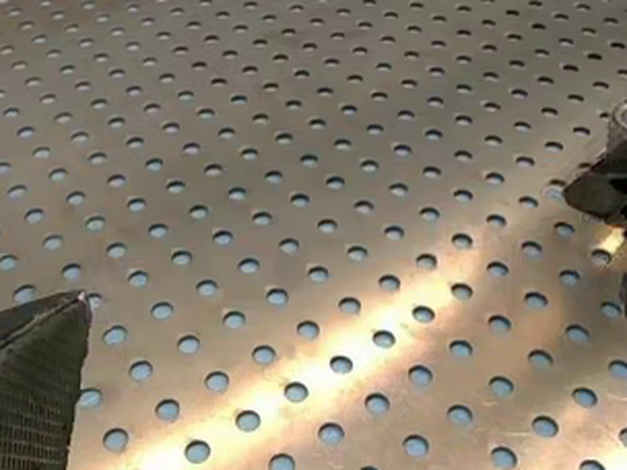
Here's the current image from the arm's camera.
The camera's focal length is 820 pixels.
Hey, which is nearer the camera, the point at x=89, y=178 or the point at x=130, y=21? Tell me briefly. the point at x=89, y=178
The point at x=25, y=168 is how far from the camera? Give it in cm. Tell me briefly. Close to 27.7 cm.
how far is the point at x=25, y=168 from the point at x=250, y=423 in real life
Give it in cm. Tell me briefly. ~12.8 cm
What's the depth to the point at x=617, y=233? Give it in cm. Tell me briefly. Around 26.2 cm.
How far are the point at x=244, y=372 and the point at x=89, y=178 from each other? Give it in cm. Tell me briefly. Around 9.6 cm, point to point.
Tell me the distance from the viewpoint to the point at x=244, y=372. Give it in cm. Tell me briefly. 22.2 cm from the camera.
From the point at x=130, y=21, how far is the point at x=190, y=390? Give it in cm. Tell me briefly. Close to 19.2 cm.
From this vantage point, how far off is the point at x=190, y=390? Give it in cm. Answer in a sentence. The point at x=190, y=390 sits about 21.6 cm away.
